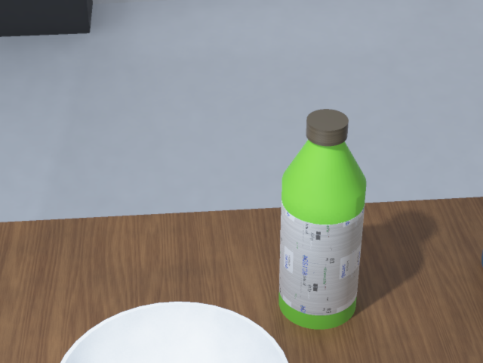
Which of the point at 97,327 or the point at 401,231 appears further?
the point at 401,231

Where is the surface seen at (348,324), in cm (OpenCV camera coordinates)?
(8.5, 11.3, 77.1)

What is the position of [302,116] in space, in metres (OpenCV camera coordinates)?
(0.170, -0.180, 2.700)

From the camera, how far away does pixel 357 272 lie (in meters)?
0.756

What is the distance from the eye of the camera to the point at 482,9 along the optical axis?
10.738 ft

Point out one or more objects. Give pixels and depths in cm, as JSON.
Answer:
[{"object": "bottle", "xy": [321, 226], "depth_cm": 70.7}]

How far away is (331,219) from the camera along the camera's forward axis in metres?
0.704

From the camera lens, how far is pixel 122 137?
8.580 ft

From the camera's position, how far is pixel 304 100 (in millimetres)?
2772

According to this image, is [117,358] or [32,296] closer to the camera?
[117,358]

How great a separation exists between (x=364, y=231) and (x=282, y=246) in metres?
0.146

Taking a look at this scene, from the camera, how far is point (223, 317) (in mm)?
715

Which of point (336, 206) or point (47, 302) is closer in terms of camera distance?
point (336, 206)

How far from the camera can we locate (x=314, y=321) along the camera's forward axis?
29.98 inches

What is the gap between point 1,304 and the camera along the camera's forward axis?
31.14 inches

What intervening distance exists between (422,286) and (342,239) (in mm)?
126

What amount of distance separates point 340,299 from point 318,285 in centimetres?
2.6

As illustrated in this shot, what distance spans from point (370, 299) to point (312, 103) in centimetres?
199.1
